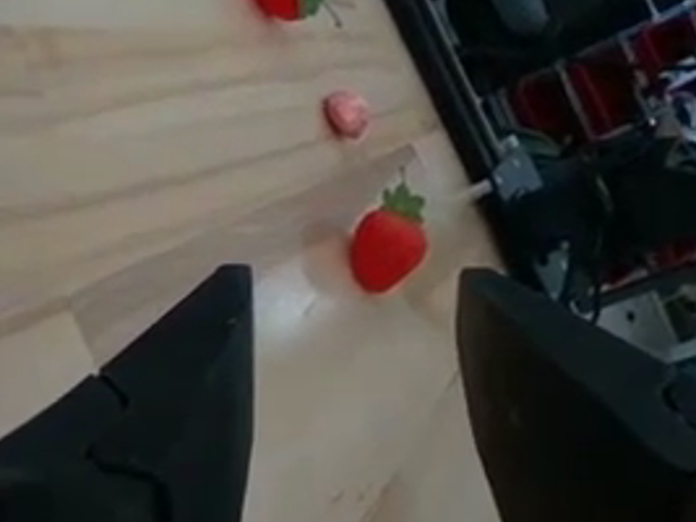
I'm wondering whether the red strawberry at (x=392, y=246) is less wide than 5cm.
Yes
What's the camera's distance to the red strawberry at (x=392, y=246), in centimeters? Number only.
44.8
